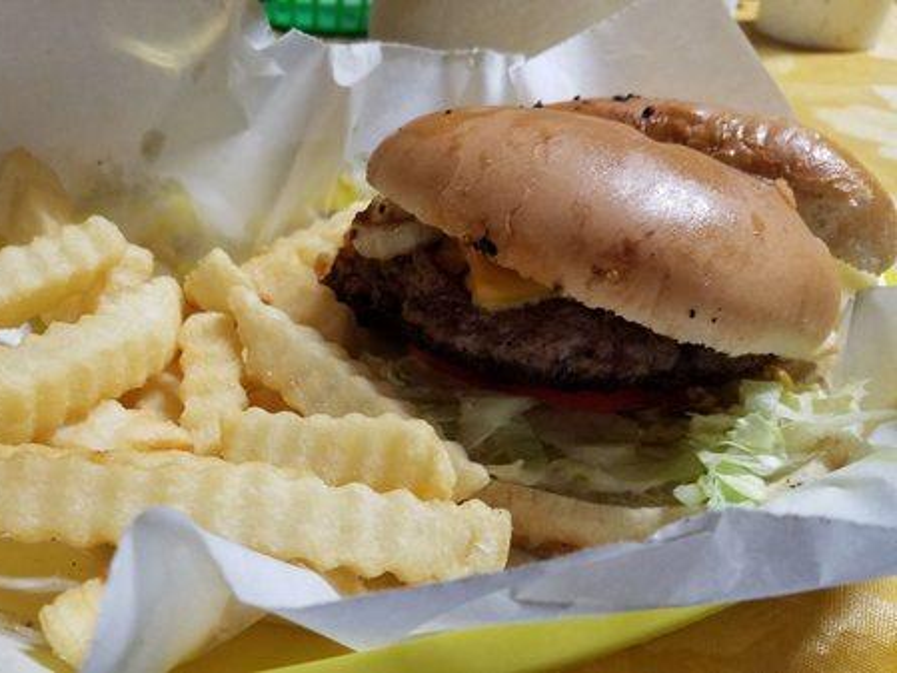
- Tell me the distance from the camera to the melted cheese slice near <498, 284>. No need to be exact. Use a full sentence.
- The distance between the lens and the melted cheese slice near <498, 284> is 13 inches.
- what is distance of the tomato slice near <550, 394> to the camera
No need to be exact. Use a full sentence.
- The distance between the lens and the tomato slice near <550, 394> is 14 inches.
